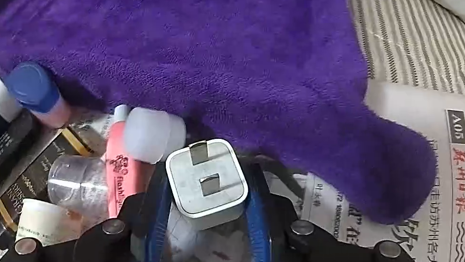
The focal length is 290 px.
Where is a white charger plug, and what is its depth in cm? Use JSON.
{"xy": [208, 184], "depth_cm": 9.9}
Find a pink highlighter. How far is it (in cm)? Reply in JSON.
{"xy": [124, 171], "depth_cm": 12.2}
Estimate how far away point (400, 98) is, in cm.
13.7
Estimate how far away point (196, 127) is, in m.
0.13
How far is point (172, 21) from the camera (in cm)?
18.7
